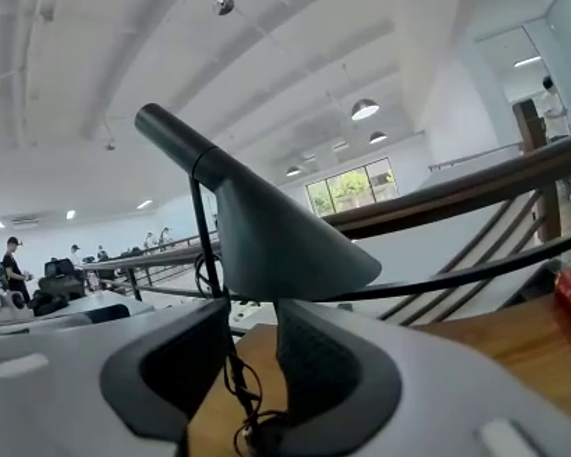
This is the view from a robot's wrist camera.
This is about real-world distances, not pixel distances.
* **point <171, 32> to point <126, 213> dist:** 466 centimeters
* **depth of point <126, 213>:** 471 centimeters
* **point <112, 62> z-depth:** 178 centimeters
